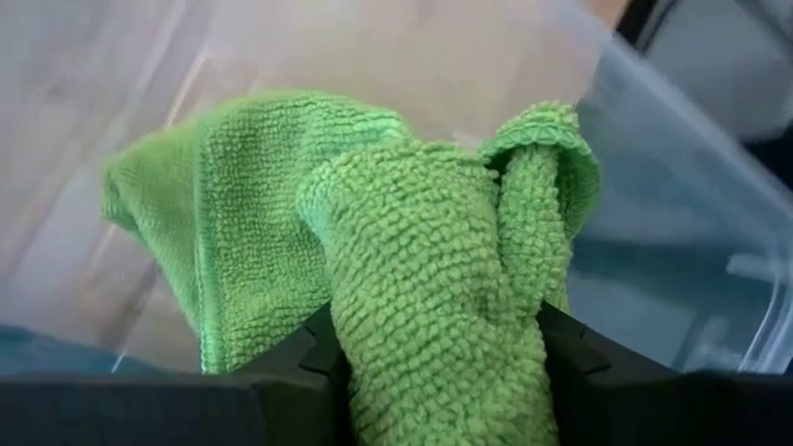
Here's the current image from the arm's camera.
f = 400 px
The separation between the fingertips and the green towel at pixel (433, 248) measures 4 cm.
